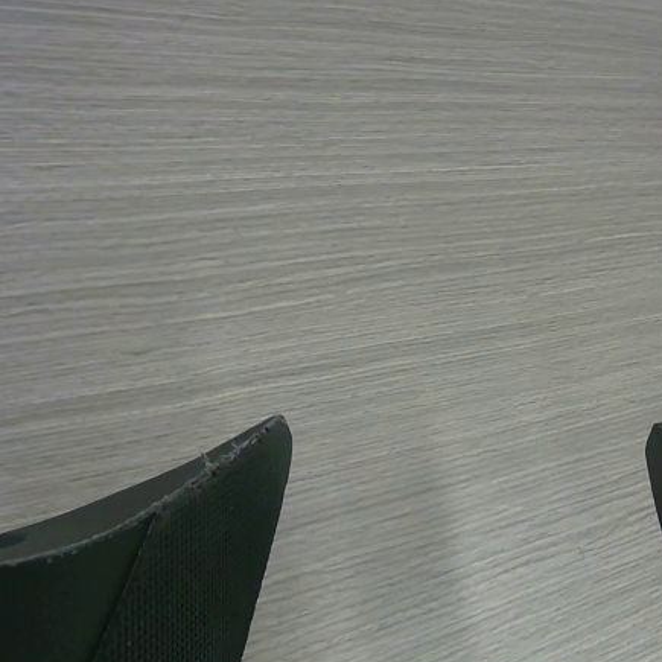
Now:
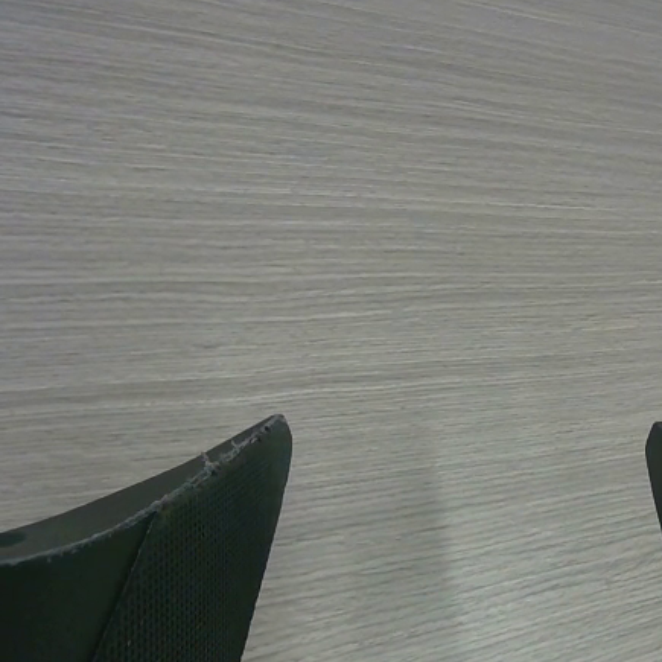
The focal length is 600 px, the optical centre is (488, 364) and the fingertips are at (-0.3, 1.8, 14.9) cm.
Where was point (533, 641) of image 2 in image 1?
[508, 619]
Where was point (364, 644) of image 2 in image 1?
[354, 633]
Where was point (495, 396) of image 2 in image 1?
[452, 373]
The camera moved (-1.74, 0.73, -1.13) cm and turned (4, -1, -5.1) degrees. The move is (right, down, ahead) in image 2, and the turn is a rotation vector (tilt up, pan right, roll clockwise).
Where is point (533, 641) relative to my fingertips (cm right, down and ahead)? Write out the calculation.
Same point in image 1: (508, 619)
Lens distortion: small
Without the rotation = (508, 619) rotated by (-4, 1, 5.1) degrees = (494, 671)
Disparity in x = 494 − 533 = -39 px
Pixels from centre = 494 − 488 = 6 px
Depth = (focal length × move right − pixels from centre × move ahead) ÷ disparity = (600 × (-1.74) − 6 × (-1.13)) ÷ (-39) = (-1044 − (-6.78)) ÷ (-39) = -1037.22 ÷ (-39) = 26.6 cm
Right of the camera = (x − centre x) × depth ÷ focal length = (533 − 488) × 26.6 ÷ 600 = 2.0 cm
Down from the camera = (y − centre y) × depth ÷ focal length = (641 − 364) × 26.6 ÷ 600 = 12.3 cm
Offset = (right, down, depth) − fingertips = (2.0, 12.3, 26.6) − (-0.3, 1.8, 14.9) = (2.3, 10.5, 11.7) cm
Between the fingers? no
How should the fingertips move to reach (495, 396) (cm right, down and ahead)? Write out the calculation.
Same point in image 1: (452, 373)
Lens distortion: small
Without the rotation = (452, 373) rotated by (-4, 1, 5.1) degrees = (460, 412)
Disparity in x = 460 − 495 = -35 px
Pixels from centre = 460 − 488 = -28 px
Depth = (focal length × move right − pixels from centre × move ahead) ÷ disparity = (600 × (-1.74) − (-28) × (-1.13)) ÷ (-35) = (-1044 − 31.64) ÷ (-35) = -1075.64 ÷ (-35) = 30.7 cm
Right of the camera = (x − centre x) × depth ÷ focal length = (495 − 488) × 30.7 ÷ 600 = 0.4 cm
Down from the camera = (y − centre y) × depth ÷ focal length = (396 − 364) × 30.7 ÷ 600 = 1.6 cm
Offset = (right, down, depth) − fingertips = (0.4, 1.6, 30.7) − (-0.3, 1.8, 14.9) = (0.7, -0.2, 15.8) cm
Between the fingers? no
